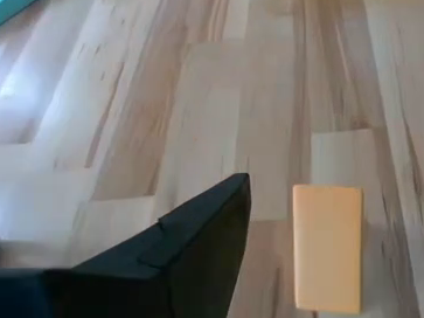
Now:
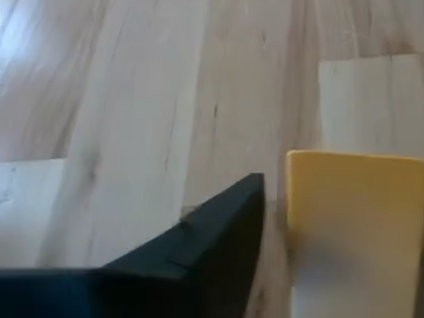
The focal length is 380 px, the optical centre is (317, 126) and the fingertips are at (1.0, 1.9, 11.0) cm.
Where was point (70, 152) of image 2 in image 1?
[158, 191]
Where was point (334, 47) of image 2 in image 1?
[320, 124]
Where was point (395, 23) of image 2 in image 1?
[358, 109]
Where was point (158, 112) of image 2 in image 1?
[212, 165]
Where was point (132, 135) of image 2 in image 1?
[196, 179]
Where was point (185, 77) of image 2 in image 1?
[228, 142]
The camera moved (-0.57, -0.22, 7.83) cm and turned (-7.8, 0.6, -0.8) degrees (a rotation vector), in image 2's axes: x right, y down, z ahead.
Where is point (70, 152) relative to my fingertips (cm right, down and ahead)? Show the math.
Match in image 1: (158, 191)
Lens distortion: small
Corrected for the turn = (158, 191) rotated by (7.8, -0.6, 0.8) degrees = (155, 137)
Disparity in x = 155 - 70 = 85 px
Pixels from centre = 155 - 317 = -162 px
Depth = (focal length * move right - pixels from centre * move ahead) / disparity = (380 * (-0.57) - (-162) * 7.83) / 85 = (-216.6 - (-1268.46)) / 85 = 1051.86 / 85 = 12.4 cm
Right of the camera = (x - centre x) * depth / focal length = (70 - 317) * 12.4 / 380 = -8.1 cm
Down from the camera = (y - centre y) * depth / focal length = (152 - 126) * 12.4 / 380 = 0.8 cm
From the fingertips = (right, down, depth) - fingertips = (-8.1, 0.8, 12.4) - (1.0, 1.9, 11.0) = (-9.1, -1.1, 1.4) cm
Is that point where the fingertips would close? no
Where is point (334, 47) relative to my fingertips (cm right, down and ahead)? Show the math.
Match in image 1: (320, 124)
Lens distortion: small
Corrected for the turn = (320, 124) rotated by (7.8, -0.6, 0.8) degrees = (316, 72)
Disparity in y = 72 - 47 = 25 px
Pixels from centre = 72 - 126 = -54 px
Depth = (focal length * move down - pixels from centre * move ahead) / disparity = (380 * (-0.22) - (-54) * 7.83) / 25 = (-83.6 - (-422.82)) / 25 = 339.22 / 25 = 13.6 cm
Right of the camera = (x - centre x) * depth / focal length = (334 - 317) * 13.6 / 380 = 0.6 cm
Down from the camera = (y - centre y) * depth / focal length = (47 - 126) * 13.6 / 380 = -2.8 cm
From the fingertips = (right, down, depth) - fingertips = (0.6, -2.8, 13.6) - (1.0, 1.9, 11.0) = (-0.4, -4.7, 2.6) cm
Is that point where the fingertips would close? no
